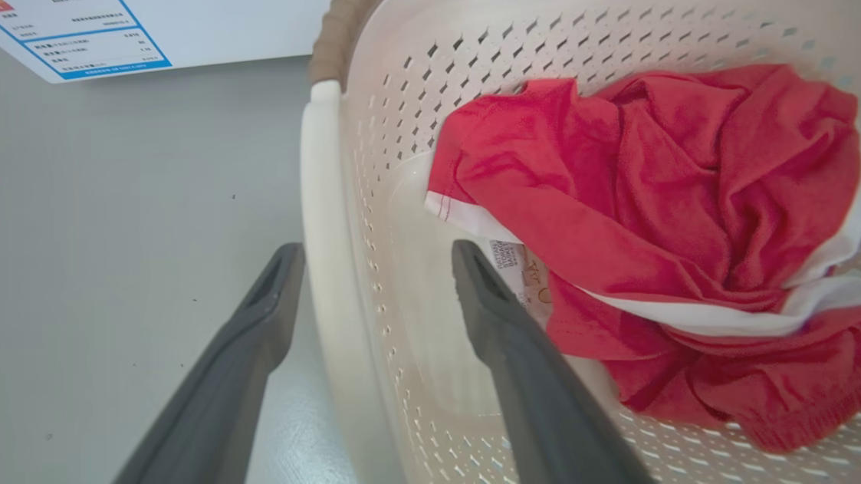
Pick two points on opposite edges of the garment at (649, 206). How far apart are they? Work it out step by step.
Actual span ≈ 19.0 cm
Edges: (644, 74), (658, 416)
Span in the image = √((658 - 644)² + (416 - 74)²) = 342 px
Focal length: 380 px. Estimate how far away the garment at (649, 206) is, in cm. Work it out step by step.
Distance from the camera = focal length × actual span / span in the image = 380 × 19.0 / 342 = 21.1 cm
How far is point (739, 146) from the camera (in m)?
0.181
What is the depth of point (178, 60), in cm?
24.1
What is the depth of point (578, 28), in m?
0.190
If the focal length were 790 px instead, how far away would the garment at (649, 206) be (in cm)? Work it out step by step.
Distance from the camera = focal length × actual span / span in the image = 790 × 19.0 / 342 = 43.9 cm
